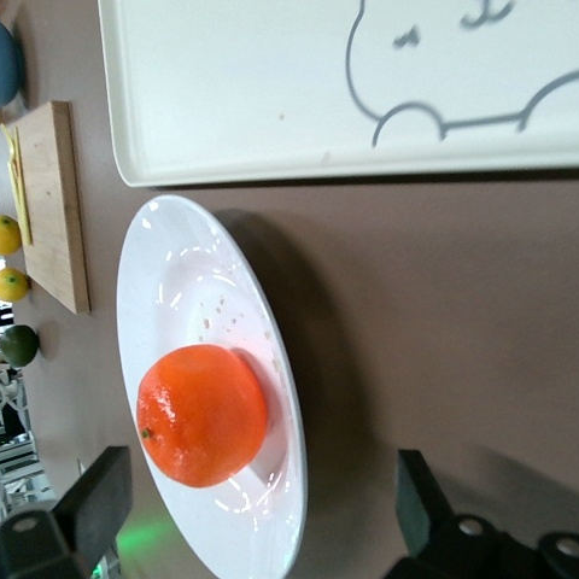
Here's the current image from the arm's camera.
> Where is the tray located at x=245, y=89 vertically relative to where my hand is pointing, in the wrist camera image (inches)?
up by 6.0
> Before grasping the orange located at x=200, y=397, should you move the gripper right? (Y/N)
N
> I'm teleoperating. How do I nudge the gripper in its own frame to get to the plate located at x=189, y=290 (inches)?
left by 2.3; up by 1.7; forward by 5.8
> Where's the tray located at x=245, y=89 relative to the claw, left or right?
left
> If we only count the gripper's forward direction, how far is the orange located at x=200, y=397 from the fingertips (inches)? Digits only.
2.5
